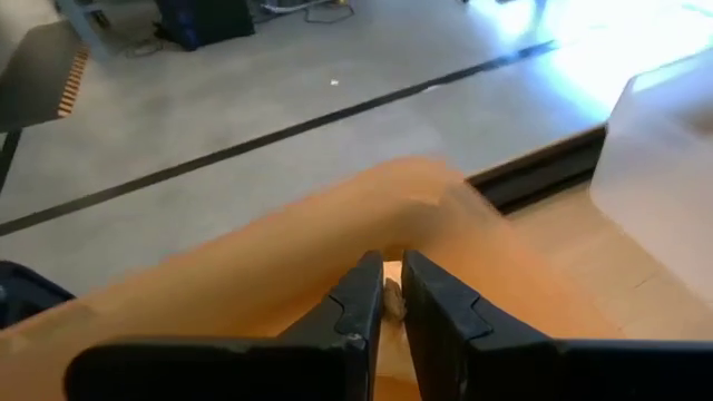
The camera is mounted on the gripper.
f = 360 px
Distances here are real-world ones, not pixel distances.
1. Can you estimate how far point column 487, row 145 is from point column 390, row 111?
0.47 meters
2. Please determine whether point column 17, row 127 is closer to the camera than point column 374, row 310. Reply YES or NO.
NO
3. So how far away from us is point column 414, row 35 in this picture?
2.11 meters
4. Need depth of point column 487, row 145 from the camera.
1.48 meters
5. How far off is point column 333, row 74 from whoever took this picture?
1.93 meters
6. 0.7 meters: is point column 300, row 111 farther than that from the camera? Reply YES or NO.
YES
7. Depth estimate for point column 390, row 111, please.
1.67 meters
